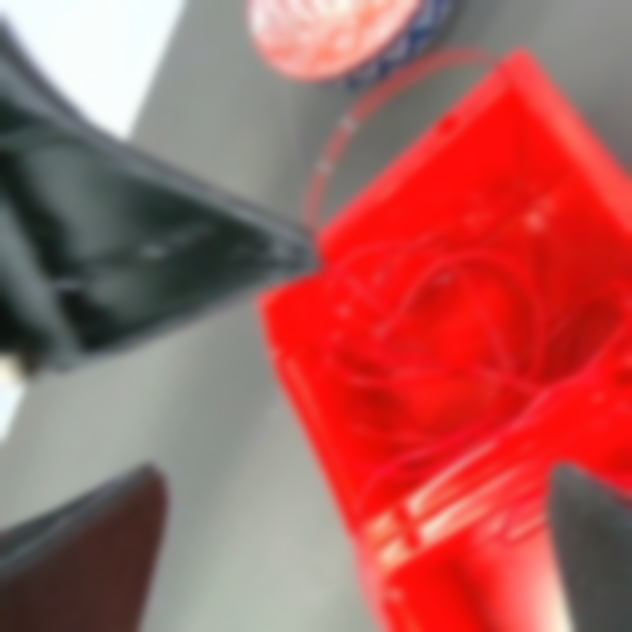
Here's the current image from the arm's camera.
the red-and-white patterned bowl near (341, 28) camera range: 35 cm
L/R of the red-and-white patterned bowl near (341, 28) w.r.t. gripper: left
